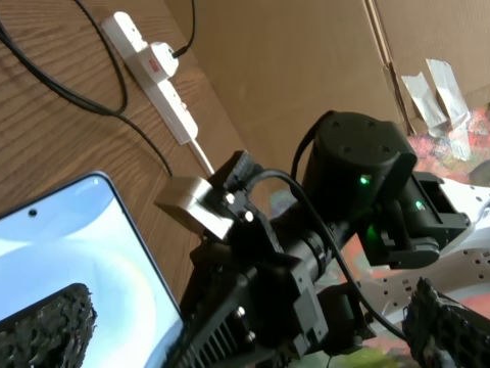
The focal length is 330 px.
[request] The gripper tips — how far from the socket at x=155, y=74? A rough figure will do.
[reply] 433 mm
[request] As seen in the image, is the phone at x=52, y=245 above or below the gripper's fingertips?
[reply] above
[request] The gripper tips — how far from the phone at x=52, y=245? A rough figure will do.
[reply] 101 mm
